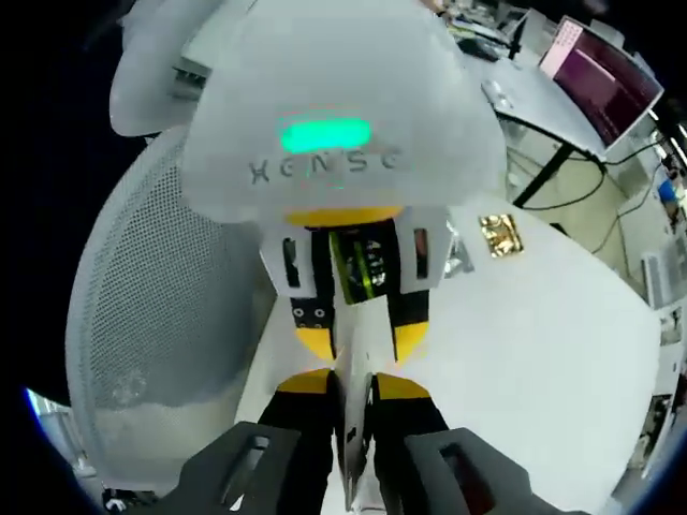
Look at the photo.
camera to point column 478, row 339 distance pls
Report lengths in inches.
9.0 inches
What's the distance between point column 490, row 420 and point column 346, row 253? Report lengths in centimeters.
27.5 centimeters
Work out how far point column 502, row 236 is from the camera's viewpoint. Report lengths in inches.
10.6 inches
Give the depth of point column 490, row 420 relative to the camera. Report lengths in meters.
0.196 meters
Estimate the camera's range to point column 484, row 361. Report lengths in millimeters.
220 millimeters
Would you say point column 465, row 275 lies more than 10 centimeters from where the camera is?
Yes
